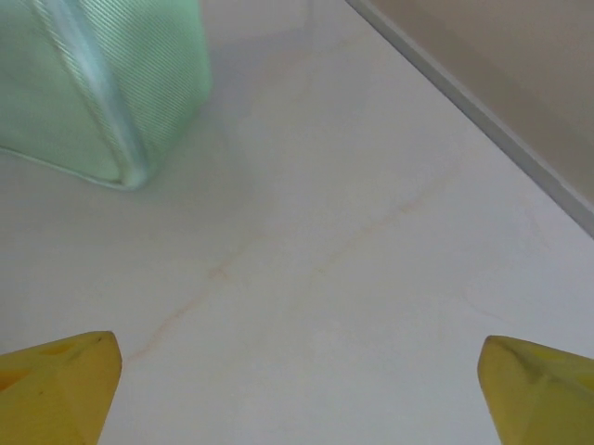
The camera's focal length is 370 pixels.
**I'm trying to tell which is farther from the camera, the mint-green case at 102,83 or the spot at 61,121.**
the spot at 61,121

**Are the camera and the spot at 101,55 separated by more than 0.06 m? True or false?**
true

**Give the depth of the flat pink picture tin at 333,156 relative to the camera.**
not in this picture

